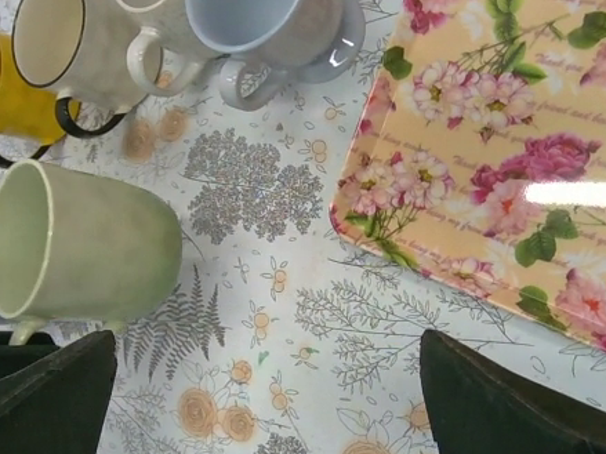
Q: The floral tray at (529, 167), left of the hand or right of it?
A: Right.
